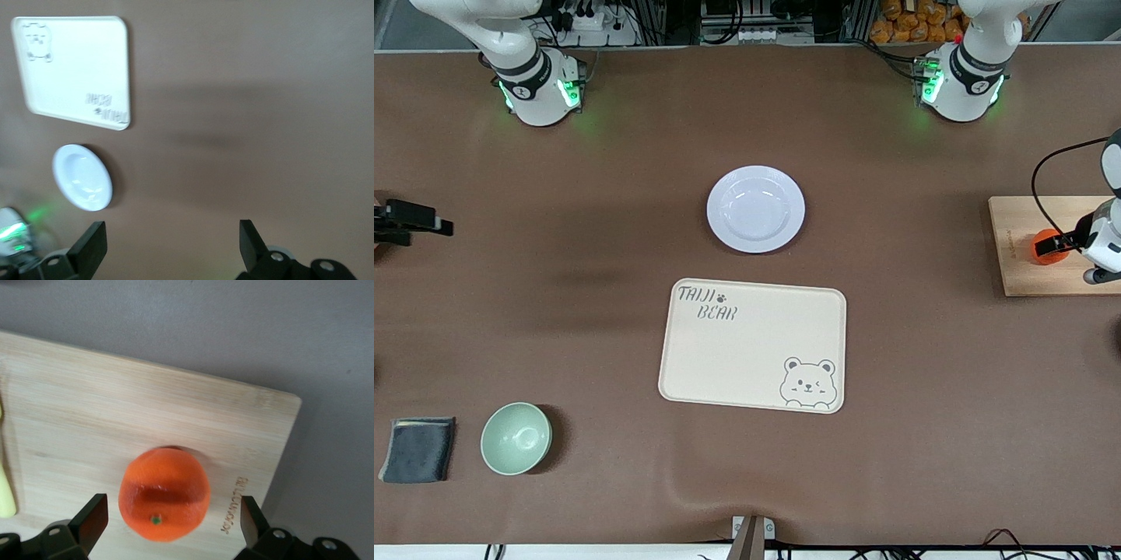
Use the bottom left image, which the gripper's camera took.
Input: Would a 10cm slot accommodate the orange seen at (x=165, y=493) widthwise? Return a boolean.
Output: true
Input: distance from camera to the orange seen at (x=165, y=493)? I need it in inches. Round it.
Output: about 6in
